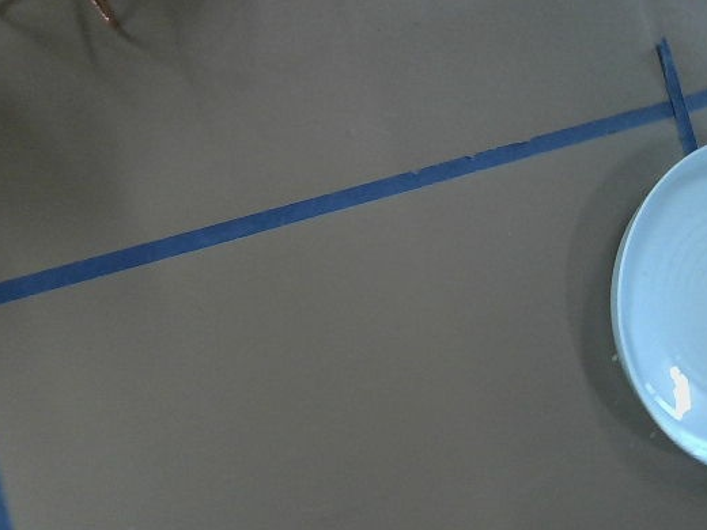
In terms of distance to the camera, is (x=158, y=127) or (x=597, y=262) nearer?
(x=158, y=127)

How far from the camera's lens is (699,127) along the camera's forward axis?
37.8cm

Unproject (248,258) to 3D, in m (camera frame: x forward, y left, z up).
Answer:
(0.328, 0.055, 0.003)

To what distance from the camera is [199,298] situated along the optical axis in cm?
32.3

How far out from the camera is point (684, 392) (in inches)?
14.26

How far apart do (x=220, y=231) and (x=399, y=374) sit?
121mm

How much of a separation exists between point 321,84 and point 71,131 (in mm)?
130

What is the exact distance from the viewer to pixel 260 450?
324mm

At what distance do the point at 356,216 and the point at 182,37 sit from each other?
0.130m

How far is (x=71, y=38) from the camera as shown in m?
0.319

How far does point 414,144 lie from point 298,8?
96 millimetres

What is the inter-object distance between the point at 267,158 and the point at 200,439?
0.148 m

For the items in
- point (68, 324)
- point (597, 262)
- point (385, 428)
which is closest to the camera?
point (68, 324)

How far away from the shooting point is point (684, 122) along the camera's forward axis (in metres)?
0.377

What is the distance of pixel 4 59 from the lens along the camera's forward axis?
12.32 inches

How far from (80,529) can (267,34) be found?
267 mm

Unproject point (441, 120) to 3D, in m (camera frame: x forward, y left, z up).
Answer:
(0.351, -0.049, 0.081)

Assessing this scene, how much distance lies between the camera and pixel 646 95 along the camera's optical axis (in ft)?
1.226

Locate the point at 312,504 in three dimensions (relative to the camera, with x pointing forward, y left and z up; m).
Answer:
(0.327, 0.021, -0.124)

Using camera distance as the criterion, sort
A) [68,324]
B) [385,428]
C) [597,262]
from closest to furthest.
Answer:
[68,324]
[385,428]
[597,262]

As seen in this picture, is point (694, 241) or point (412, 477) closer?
point (412, 477)

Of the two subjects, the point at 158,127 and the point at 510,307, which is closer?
the point at 158,127

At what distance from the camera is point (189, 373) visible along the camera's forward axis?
320 millimetres
